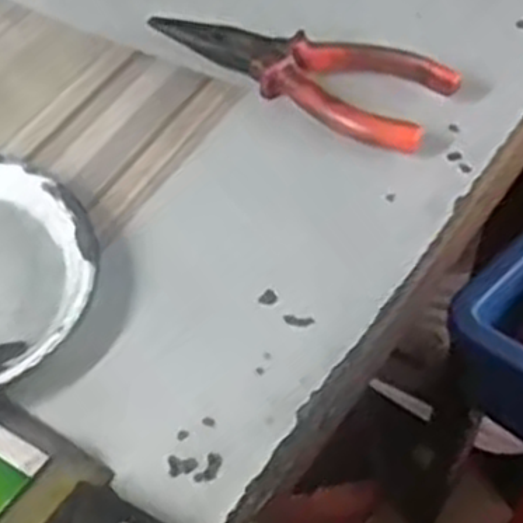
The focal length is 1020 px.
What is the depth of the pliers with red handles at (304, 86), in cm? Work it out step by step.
Edge pixels: (149, 18), (455, 94)
Physical span: about 14.6 cm
Span in pixels = sqrt((455 - 149)^2 + (94 - 18)^2) = 315 px
Depth = focal length * physical span / span in pixels = 1020 * 14.6 / 315 = 47.3 cm
